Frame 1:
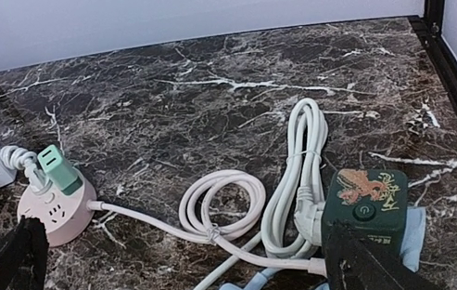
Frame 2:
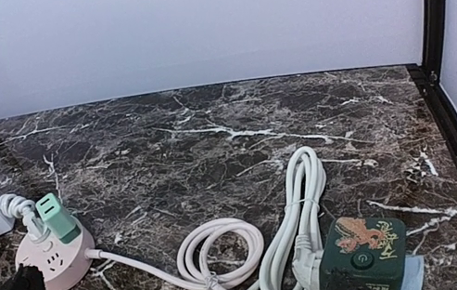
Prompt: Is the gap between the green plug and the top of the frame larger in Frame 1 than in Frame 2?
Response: No

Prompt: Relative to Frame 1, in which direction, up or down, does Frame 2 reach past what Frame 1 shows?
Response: Up

